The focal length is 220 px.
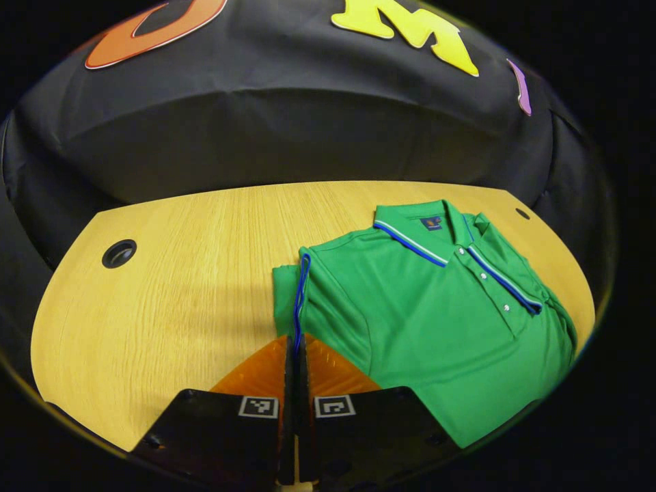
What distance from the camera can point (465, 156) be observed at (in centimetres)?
38.9

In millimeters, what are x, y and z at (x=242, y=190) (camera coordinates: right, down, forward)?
(-128, -98, 304)

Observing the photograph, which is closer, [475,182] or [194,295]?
[194,295]

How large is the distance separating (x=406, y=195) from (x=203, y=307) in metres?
0.34

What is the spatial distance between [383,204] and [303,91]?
221 millimetres

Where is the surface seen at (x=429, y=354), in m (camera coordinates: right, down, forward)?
(0.088, 0.100, 0.147)

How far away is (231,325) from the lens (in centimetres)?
14.9

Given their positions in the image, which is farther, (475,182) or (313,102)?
(475,182)

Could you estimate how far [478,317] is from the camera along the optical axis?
173mm

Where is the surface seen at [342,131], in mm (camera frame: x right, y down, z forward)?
(27, -197, 290)

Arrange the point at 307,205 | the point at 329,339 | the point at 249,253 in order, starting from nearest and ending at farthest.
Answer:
the point at 329,339 < the point at 249,253 < the point at 307,205

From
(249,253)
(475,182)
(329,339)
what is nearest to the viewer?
(329,339)

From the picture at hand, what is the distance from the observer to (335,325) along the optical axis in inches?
6.37

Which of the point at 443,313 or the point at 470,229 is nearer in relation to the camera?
the point at 443,313

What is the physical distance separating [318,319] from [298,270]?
0.180ft

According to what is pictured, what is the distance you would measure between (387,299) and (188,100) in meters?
0.36

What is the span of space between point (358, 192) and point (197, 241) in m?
0.25

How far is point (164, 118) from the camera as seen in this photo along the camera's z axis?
0.18 meters

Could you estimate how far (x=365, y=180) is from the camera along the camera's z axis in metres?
0.37

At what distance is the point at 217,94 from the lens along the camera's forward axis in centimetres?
19.1

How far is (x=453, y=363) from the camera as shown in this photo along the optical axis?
0.14 m

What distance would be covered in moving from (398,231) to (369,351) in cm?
15.8

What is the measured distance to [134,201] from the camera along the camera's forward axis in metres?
0.25
